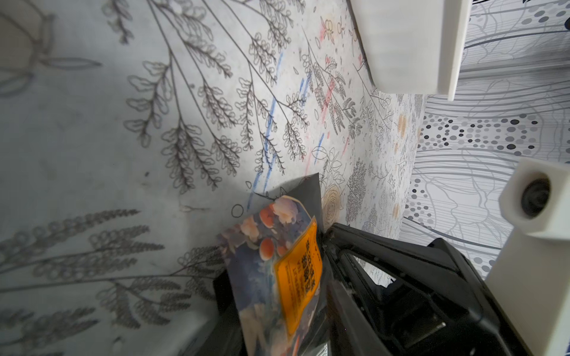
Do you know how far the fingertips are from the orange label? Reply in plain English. From the end effector fingertips to the orange label it is 0.5 in.
